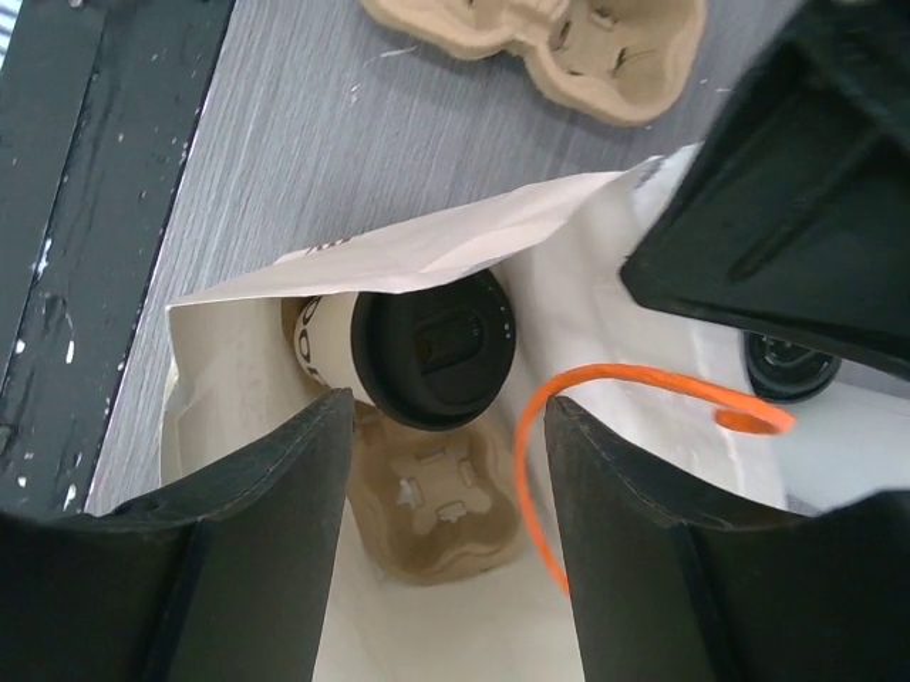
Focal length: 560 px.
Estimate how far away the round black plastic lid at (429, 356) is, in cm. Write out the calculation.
Actual size ≈ 7.0 cm
Edge pixels: (357, 369), (515, 341)
Size in pixels = √((515 - 357)² + (369 - 341)²) = 160 px
Depth = focal length × actual size / size in pixels = 560 × 7.0 / 160 = 24.5 cm
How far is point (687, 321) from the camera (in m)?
0.150
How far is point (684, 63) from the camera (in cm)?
34.4
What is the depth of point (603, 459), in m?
0.097
